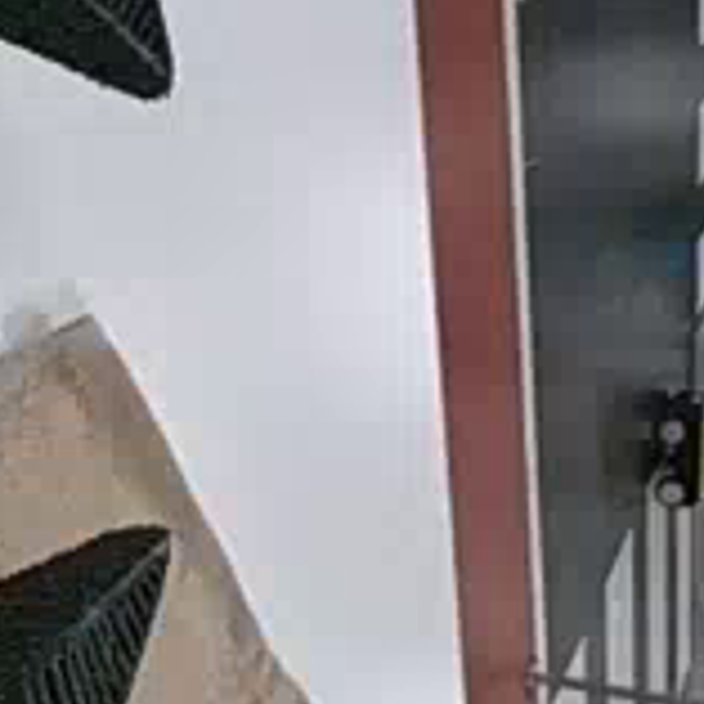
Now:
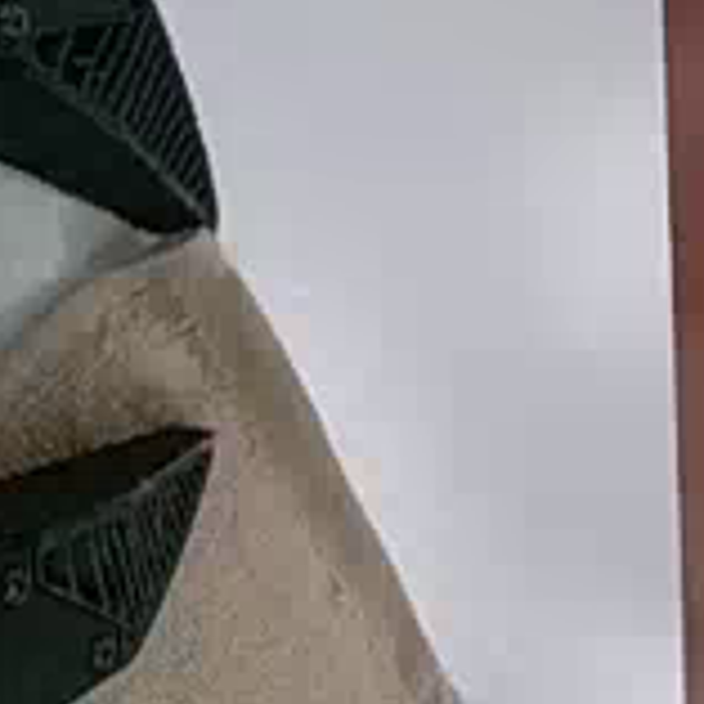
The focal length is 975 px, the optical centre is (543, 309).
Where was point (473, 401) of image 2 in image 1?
[279, 420]
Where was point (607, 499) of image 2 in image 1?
[388, 503]
